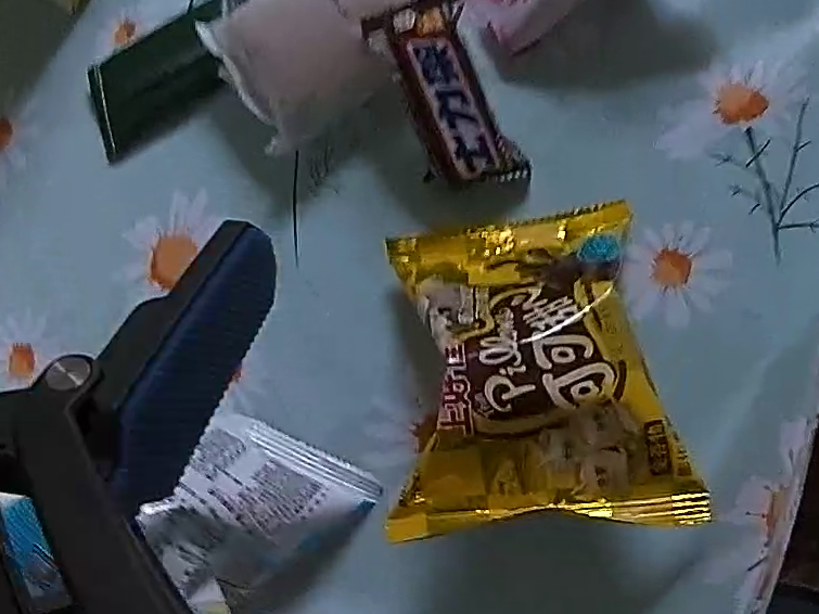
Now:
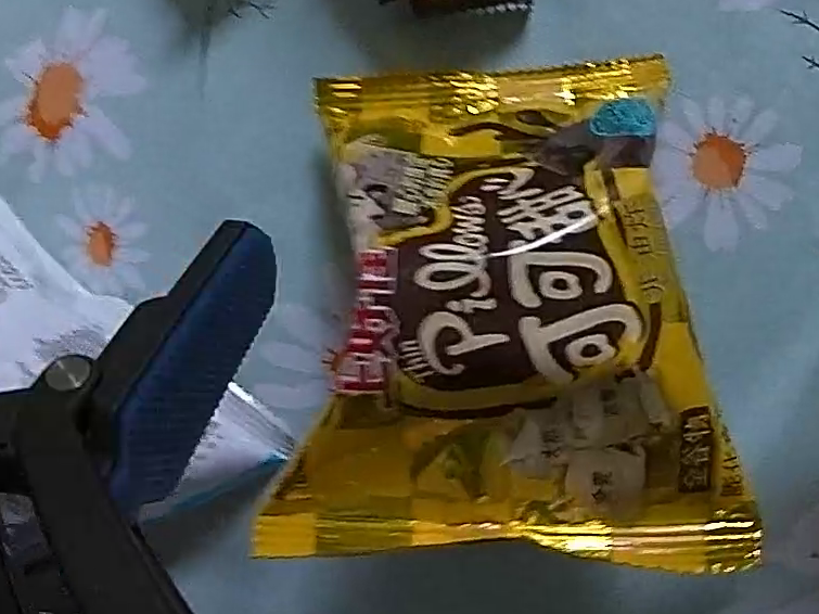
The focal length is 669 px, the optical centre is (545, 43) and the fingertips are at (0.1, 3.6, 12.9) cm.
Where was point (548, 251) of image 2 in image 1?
[554, 336]
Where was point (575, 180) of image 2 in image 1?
[568, 292]
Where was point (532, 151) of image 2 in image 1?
[540, 275]
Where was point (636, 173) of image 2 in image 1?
[605, 284]
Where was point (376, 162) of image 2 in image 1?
[441, 292]
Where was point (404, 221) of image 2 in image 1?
[466, 327]
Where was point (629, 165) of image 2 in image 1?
[602, 279]
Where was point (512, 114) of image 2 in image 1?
[525, 252]
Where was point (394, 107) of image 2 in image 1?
[444, 254]
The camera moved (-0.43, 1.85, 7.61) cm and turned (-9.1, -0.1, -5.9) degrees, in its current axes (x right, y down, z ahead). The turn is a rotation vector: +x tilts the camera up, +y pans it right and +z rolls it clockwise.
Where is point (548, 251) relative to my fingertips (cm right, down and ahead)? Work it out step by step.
In image 1: (554, 336)
Lens distortion: too large to triangulate
Depth ≈ 10.8 cm
Right of the camera ≈ 0.0 cm
Down from the camera ≈ 3.5 cm
From the fingertips = (right, down, depth) - fingertips = (0.0, 3.5, 10.8) - (0.1, 3.6, 12.9) = (-0.1, -0.1, -2.1) cm
Between the fingers? yes
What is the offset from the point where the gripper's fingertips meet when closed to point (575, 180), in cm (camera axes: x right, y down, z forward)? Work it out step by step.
In image 1: (568, 292)
Lens distortion: small
Without the rotation = (568, 292) rotated by (9.1, 0.1, 5.9) degrees = (549, 178)
Disparity in x = 549 - 575 = -26 px
Pixels from centre = 549 - 545 = 4 px
Depth = (focal length · move right - pixels from centre · move ahead) / disparity = (669 · (-0.43) - 4 · 7.61) / (-26) = (-287.67 - 30.44) / (-26) = -318.11 / (-26) = 12.2 cm
Right of the camera = (x - centre x) · depth / focal length = (575 - 545) · 12.2 / 669 = 0.5 cm
Down from the camera = (y - centre y) · depth / focal length = (180 - 43) · 12.2 / 669 = 2.5 cm
From the fingertips = (right, down, depth) - fingertips = (0.5, 2.5, 12.2) - (0.1, 3.6, 12.9) = (0.4, -1.1, -0.7) cm
Between the fingers? maybe
